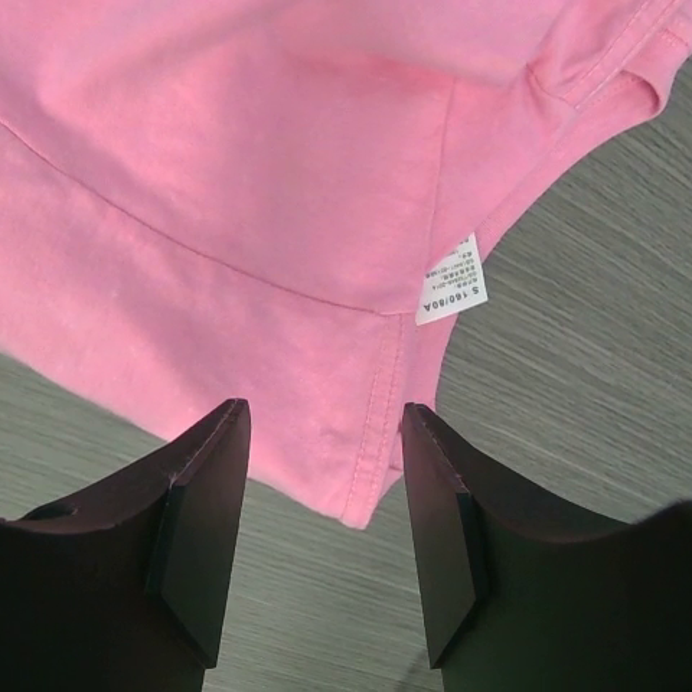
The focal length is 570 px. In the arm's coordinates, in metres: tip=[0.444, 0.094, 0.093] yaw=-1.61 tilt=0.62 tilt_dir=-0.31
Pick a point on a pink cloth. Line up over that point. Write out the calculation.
Pink cloth: at (185, 205)
Spot straight below the gripper: (295, 350)
Error right in the image ≈ -0.037 m
Error up in the image ≈ 0.051 m
Image right, in the arm's axes = (cos(yaw), sin(yaw)) = (cos(-1.61), sin(-1.61)) = (-0.039, -0.999)
Image up, in the arm's axes = (-sin(yaw), cos(yaw)) = (0.999, -0.039)
Move = error right * image right + error up * image up = -0.037 * (-0.039, -0.999) + 0.051 * (0.999, -0.039) = (0.052, 0.035) m
New position = tip + move = (0.444, 0.094) + (0.052, 0.035) = (0.496, 0.129) m
Length of the move = sqrt(0.052^2 + 0.035^2) = 0.063 m
Lined up to begin with (within 0.02 m)? 0.063 >= 0.02, so no
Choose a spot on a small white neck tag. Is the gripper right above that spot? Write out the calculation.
Small white neck tag: at (454, 284)
Spot straight below the gripper: (295, 350)
Error right in the image ≈ 0.063 m
Error up in the image ≈ 0.021 m
Image right, in the arm's axes = (cos(yaw), sin(yaw)) = (cos(-1.61), sin(-1.61)) = (-0.039, -0.999)
Image up, in the arm's axes = (-sin(yaw), cos(yaw)) = (0.999, -0.039)
Move = error right * image right + error up * image up = 0.063 * (-0.039, -0.999) + 0.021 * (0.999, -0.039) = (0.019, -0.064) m
New position = tip + move = (0.444, 0.094) + (0.019, -0.064) = (0.463, 0.030) m
Length of the move = sqrt(0.019^2 + (-0.064)^2) = 0.067 m
Lined up (within 0.02 m)? 0.067 >= 0.02, so no
